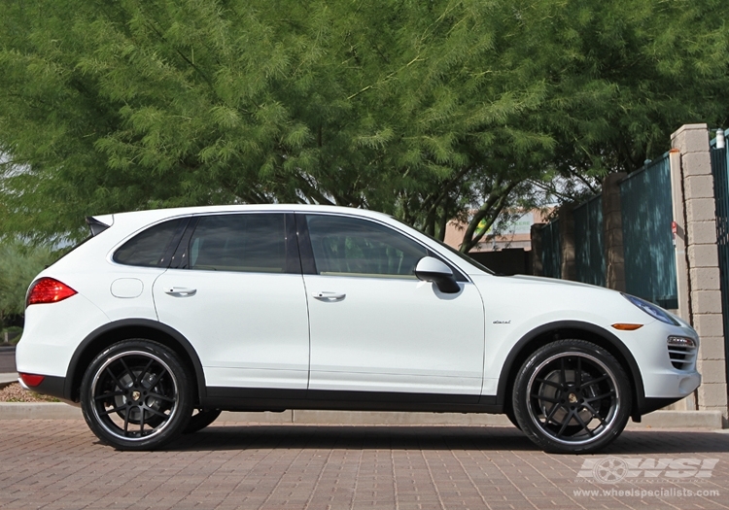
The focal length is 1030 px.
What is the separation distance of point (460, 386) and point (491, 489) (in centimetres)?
146

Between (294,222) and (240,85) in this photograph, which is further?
(240,85)

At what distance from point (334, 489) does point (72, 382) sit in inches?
104

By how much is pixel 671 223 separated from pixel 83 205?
24.2 ft

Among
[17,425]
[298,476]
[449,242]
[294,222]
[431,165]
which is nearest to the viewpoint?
[298,476]

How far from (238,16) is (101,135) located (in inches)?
93.9

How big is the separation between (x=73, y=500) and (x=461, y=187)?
16.1m

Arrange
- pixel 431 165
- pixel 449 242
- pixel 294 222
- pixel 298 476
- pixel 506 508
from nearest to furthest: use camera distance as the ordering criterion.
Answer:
pixel 506 508
pixel 298 476
pixel 294 222
pixel 431 165
pixel 449 242

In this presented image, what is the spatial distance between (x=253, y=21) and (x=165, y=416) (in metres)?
6.01

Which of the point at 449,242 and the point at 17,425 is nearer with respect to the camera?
the point at 17,425

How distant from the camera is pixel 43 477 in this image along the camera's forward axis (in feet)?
22.5

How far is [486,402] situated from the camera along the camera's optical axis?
777cm

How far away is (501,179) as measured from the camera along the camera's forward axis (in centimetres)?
1811

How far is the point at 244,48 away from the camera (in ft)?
39.0

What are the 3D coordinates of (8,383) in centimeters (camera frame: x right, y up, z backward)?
(-476, -171, -1376)

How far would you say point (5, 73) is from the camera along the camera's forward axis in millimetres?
13391

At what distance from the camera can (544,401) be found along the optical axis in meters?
7.76

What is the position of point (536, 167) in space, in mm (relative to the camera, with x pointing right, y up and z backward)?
(2606, 1329, -15648)

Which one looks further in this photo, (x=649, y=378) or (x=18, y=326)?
(x=18, y=326)

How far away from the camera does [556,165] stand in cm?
1844

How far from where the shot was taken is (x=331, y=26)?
13.6 m

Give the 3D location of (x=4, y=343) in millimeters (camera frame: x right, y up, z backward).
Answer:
(-23230, -5705, -66438)

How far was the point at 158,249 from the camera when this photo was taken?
8219mm
